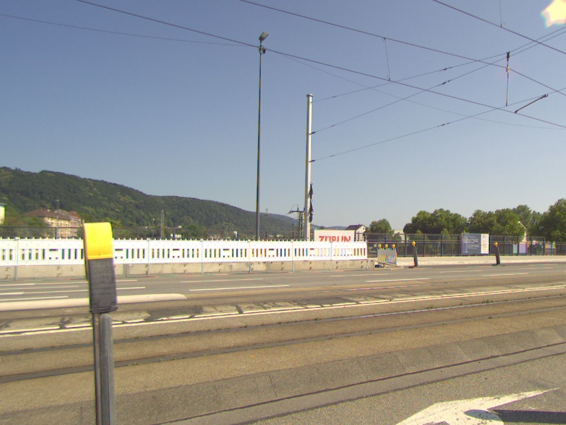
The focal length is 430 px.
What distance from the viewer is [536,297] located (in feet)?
27.5

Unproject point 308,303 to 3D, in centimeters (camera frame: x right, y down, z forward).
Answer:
(48, 160, 780)

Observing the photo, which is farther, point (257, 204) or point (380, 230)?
point (380, 230)

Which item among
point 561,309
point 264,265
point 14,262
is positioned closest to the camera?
point 561,309

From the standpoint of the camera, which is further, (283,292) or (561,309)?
(283,292)

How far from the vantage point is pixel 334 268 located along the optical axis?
66.4ft

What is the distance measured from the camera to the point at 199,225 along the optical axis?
2748 centimetres

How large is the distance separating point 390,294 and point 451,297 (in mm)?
1265

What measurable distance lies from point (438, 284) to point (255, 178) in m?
15.0

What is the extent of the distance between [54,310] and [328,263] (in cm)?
1530

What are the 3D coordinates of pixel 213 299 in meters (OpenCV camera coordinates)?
(-1.34, 1.65, 8.62)

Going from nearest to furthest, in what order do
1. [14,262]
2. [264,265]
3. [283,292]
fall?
[283,292] → [14,262] → [264,265]

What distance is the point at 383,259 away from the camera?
75.0 ft

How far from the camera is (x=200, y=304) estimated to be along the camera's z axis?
7901 mm

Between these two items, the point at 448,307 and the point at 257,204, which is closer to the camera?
the point at 448,307

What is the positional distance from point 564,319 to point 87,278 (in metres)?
14.4

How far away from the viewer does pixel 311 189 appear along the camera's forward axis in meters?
25.4

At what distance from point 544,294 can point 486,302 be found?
2.03 m

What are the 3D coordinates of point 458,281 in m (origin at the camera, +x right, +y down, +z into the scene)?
(4.88, 1.85, 11.49)

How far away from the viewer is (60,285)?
527 inches

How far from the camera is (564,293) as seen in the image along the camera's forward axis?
29.4 feet

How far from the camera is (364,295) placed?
8.85m

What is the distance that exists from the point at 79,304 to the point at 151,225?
743 inches
